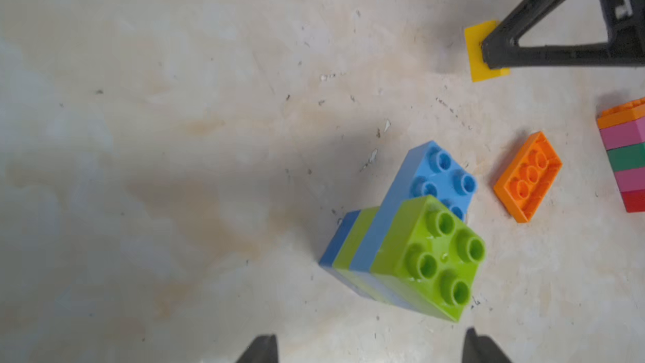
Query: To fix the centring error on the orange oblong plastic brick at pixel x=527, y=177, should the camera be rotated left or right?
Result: right
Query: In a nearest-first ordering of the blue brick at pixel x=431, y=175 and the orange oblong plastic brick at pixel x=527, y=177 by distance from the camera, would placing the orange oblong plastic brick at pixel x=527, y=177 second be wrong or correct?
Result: correct
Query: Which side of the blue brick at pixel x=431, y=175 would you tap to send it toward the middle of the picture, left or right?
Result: right
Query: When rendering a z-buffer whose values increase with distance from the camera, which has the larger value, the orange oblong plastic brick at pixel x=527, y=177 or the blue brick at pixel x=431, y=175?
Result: the orange oblong plastic brick
